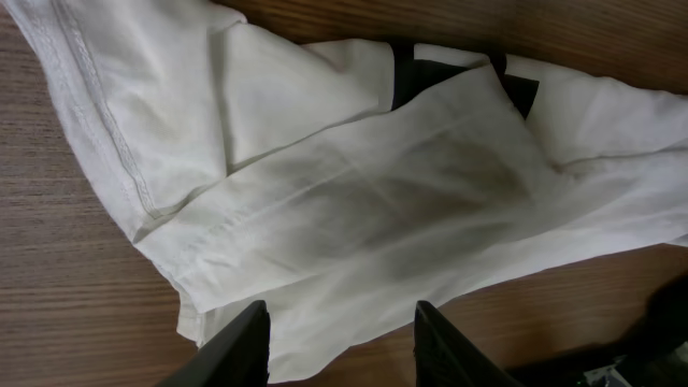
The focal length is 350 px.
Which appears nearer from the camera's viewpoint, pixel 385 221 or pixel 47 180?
pixel 47 180

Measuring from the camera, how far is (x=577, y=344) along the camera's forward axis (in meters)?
0.495

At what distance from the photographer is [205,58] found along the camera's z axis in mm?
126

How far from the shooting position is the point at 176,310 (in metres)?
0.207

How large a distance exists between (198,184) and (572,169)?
226 mm

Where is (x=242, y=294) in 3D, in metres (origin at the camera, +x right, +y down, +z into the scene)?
(-0.053, 0.051, 0.180)

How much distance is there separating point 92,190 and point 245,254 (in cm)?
7.1

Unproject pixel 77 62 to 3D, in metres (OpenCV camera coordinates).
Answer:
(-0.090, -0.044, 0.116)

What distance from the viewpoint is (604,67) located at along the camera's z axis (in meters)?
0.198

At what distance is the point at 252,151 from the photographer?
0.155 meters

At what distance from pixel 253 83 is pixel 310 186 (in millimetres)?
54

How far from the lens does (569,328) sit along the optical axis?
44.2cm

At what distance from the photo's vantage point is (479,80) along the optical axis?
16.6 cm

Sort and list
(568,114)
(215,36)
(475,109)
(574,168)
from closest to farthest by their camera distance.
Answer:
1. (215,36)
2. (475,109)
3. (568,114)
4. (574,168)

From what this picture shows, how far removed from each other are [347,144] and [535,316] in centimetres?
34.3

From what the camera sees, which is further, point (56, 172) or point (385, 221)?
point (385, 221)

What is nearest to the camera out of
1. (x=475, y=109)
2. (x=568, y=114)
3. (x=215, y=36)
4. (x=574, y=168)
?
(x=215, y=36)

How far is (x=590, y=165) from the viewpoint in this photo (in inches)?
9.00

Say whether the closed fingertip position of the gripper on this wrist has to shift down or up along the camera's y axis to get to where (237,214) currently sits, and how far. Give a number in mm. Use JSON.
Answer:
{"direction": "up", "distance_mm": 25}

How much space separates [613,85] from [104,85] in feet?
0.829

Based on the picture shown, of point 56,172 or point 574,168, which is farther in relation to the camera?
point 574,168

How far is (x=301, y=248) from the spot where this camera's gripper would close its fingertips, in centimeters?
8.8

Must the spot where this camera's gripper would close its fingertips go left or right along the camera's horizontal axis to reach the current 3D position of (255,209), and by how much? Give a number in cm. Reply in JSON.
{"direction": "left", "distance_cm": 4.1}

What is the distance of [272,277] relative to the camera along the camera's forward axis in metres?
0.180

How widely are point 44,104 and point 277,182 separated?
0.297ft

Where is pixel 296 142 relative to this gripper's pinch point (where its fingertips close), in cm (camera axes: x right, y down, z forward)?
(-2.1, -5.8, 6.5)

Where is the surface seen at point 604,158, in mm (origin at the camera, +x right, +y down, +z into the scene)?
(173, -24, 230)
